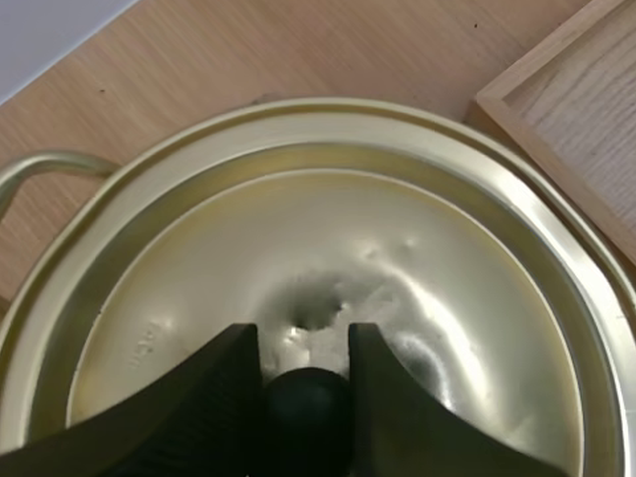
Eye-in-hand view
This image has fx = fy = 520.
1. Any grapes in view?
nope
2. distance camera point x=56, y=301
about 14.4 cm
3. Which object lies further away from the lens, point x=550, y=400 or point x=551, y=109?
point x=551, y=109
4. Is a gold lid visible?
yep
